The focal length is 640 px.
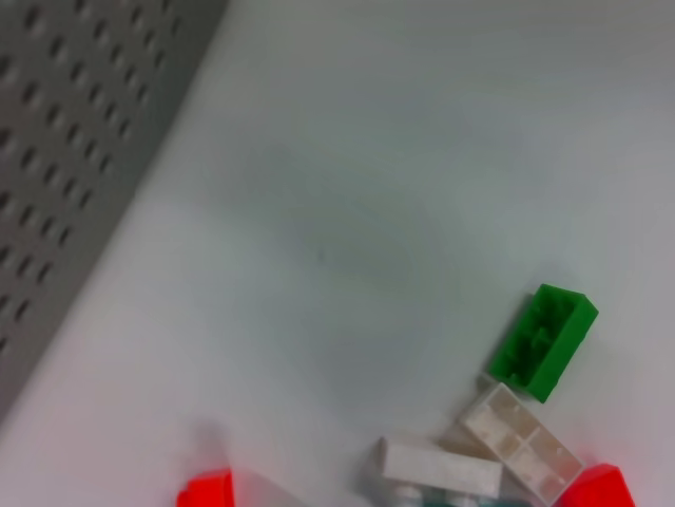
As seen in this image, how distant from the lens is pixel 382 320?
0.19 meters

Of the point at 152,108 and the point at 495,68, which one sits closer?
the point at 152,108

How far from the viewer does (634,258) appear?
195 mm

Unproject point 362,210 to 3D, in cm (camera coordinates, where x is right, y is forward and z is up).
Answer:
(1.0, 19.8, 1.4)

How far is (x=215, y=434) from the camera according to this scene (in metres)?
0.19

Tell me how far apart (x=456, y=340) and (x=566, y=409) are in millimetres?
37

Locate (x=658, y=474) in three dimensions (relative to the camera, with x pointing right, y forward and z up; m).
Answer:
(0.094, 0.186, -0.062)

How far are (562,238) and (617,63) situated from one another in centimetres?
6.0

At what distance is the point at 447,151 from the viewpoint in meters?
0.20

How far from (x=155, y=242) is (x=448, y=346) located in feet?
0.31

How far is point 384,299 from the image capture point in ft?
0.64

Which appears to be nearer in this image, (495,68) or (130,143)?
(130,143)

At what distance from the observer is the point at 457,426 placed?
0.617ft

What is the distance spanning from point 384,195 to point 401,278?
0.086ft

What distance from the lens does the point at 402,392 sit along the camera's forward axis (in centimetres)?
19.0

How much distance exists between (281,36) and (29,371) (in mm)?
125

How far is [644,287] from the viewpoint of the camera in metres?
0.19

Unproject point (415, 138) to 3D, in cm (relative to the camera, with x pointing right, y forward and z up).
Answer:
(2.6, 20.2, 3.7)

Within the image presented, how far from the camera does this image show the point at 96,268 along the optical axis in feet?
0.63

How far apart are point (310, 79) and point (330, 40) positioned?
0.048 ft
